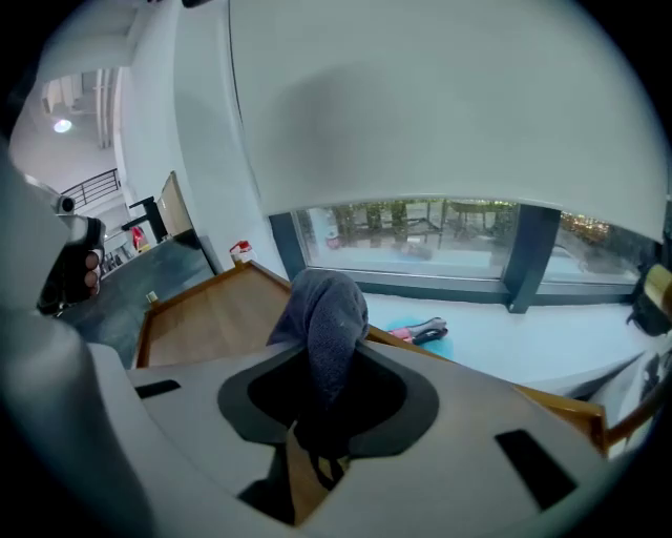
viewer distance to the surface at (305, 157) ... 15.1 in
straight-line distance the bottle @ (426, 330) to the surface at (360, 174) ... 17.1 in
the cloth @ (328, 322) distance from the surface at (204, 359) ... 7.8 in
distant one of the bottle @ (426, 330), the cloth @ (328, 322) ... the bottle
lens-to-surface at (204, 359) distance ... 5.9 in
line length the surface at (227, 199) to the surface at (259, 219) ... 5.7 in
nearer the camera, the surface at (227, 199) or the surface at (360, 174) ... the surface at (360, 174)
